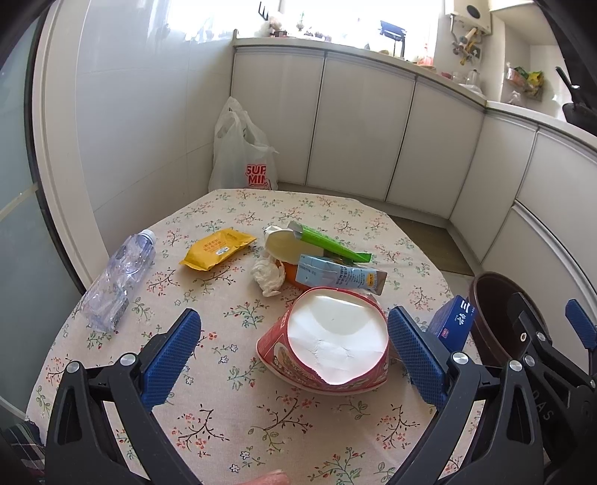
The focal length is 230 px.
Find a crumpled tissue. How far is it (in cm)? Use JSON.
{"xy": [266, 276], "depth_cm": 30.6}
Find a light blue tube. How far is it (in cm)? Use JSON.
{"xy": [339, 278], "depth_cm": 24.9}
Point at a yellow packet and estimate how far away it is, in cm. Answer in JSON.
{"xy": [216, 248], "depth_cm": 34.7}
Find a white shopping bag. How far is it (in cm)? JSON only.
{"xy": [242, 153], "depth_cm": 81.8}
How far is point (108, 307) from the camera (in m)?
0.237
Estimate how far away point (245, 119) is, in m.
0.818
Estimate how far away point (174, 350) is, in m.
0.075
